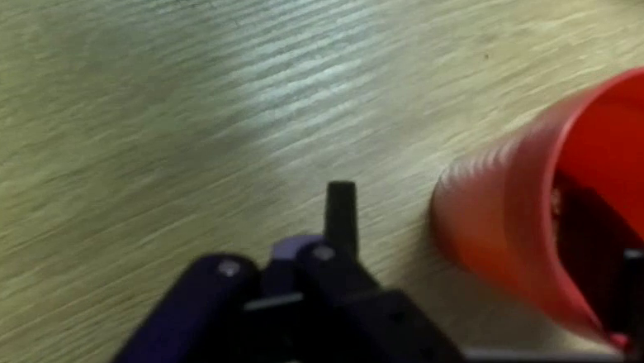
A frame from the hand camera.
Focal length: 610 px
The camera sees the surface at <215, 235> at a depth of 24cm.
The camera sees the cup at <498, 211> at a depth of 17cm.
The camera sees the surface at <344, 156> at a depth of 25cm.
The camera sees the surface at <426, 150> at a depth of 26cm.
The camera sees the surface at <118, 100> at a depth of 24cm.
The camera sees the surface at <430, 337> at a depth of 9cm.
